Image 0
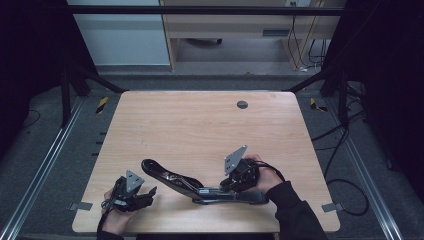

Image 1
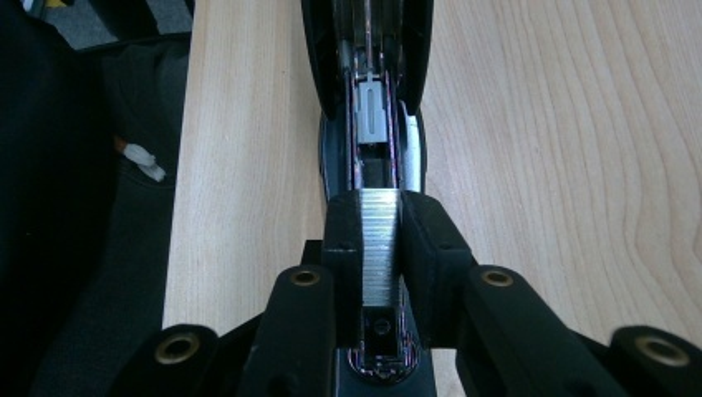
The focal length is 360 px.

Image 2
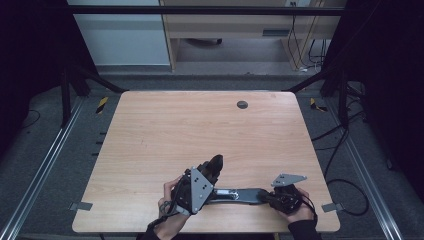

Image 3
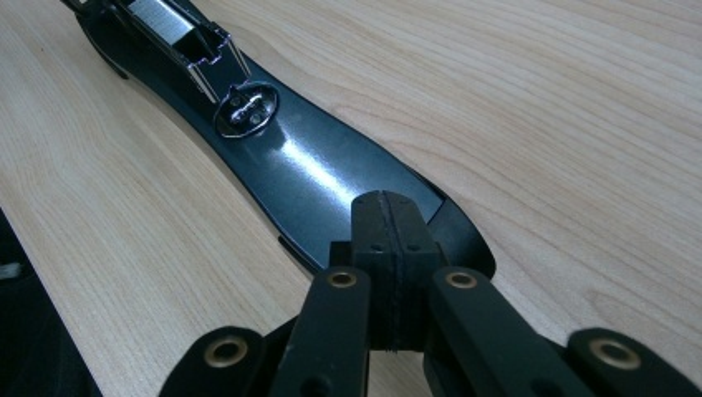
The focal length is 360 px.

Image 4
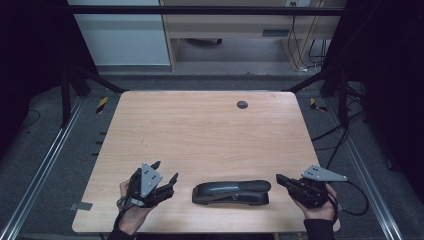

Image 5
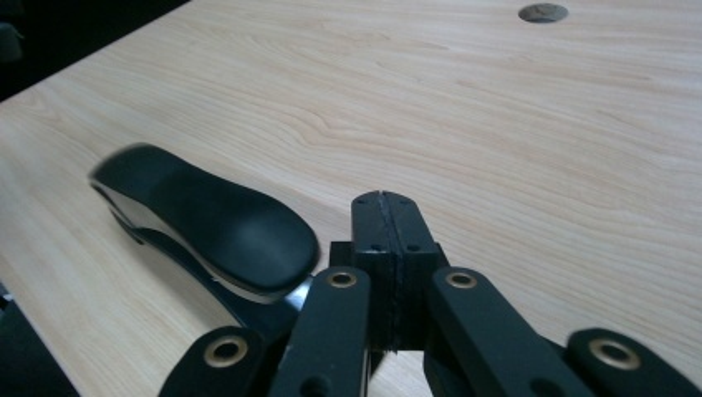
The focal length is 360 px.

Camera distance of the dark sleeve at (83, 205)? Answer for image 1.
9.5 inches.
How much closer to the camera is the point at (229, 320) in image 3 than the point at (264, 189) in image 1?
2.5 inches.
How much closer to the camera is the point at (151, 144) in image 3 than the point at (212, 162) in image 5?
6.0 inches.
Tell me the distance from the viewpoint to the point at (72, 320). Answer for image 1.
9.7 inches.
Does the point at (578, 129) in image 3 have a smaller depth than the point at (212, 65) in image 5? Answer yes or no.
Yes.
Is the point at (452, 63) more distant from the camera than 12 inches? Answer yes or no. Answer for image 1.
No.
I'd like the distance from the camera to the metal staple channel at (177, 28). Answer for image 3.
5.1 inches.
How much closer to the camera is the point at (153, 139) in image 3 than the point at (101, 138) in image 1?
3.7 inches.
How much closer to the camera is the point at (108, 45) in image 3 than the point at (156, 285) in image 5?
2.8 inches.
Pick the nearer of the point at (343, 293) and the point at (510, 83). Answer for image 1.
The point at (343, 293).
